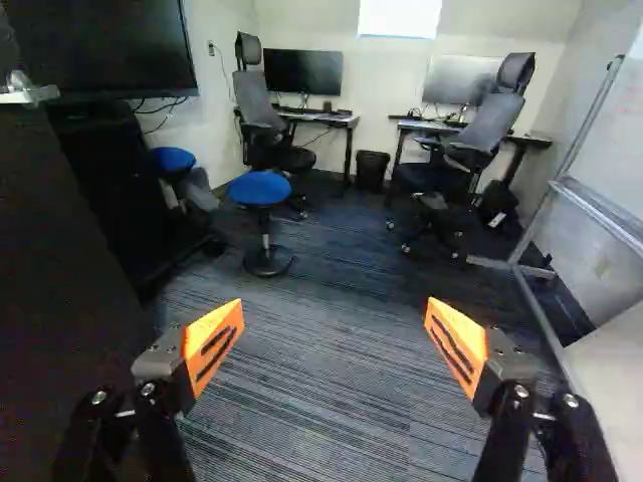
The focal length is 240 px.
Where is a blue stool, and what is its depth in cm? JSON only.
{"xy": [257, 190], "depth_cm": 124.7}
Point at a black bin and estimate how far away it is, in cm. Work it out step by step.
Pixel: (372, 163)
Endpoints: (357, 169), (384, 173)
Size in pixels = sqrt((384 - 357)**2 + (173 - 169)**2) = 27 px
True size ~ 31.2 cm
Distance = focal length * true size / size in pixels = 240 * 31.2 / 27 = 277.3 cm
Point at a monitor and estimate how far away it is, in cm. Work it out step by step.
Pixel: (313, 72)
Endpoints: (264, 70), (342, 74)
Size in pixels = sqrt((342 - 264)**2 + (74 - 70)**2) = 78 px
True size ~ 82.1 cm
Distance = focal length * true size / size in pixels = 240 * 82.1 / 78 = 252.6 cm
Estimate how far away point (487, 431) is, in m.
0.883
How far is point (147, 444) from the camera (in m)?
0.082
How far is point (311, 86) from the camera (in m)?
2.512
